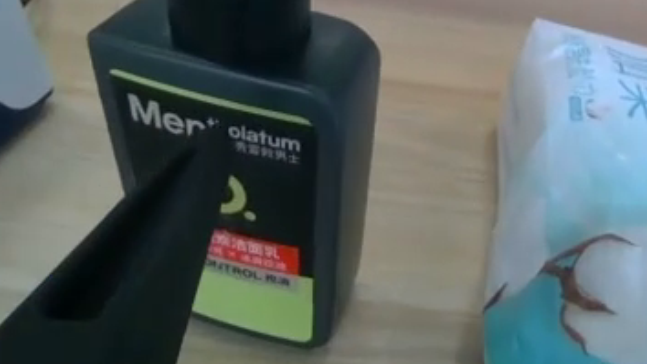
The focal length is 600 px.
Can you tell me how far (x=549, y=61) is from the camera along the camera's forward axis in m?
0.22

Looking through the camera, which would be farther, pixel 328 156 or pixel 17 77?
pixel 17 77

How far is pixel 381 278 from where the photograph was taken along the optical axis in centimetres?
22.1

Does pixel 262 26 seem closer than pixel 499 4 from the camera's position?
Yes

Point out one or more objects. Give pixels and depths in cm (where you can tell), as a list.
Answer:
- pump bottle (236, 182)
- tissue pack (625, 293): 14.0 cm

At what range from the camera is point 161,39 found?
129 mm

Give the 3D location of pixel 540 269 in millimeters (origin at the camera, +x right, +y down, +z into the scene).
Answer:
(60, 24, 158)

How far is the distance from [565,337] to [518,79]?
130mm

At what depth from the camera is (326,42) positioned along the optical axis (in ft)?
0.47

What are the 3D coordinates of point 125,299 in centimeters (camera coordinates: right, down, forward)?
(-2.5, 1.5, 8.4)

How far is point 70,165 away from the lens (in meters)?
0.26

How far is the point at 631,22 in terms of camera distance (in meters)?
0.37

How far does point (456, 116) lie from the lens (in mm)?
293

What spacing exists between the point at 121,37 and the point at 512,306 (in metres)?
0.12

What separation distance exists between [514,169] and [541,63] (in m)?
0.04

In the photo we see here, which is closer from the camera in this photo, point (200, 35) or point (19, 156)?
point (200, 35)

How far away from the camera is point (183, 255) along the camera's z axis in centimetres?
10.0

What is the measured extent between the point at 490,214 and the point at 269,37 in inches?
6.02
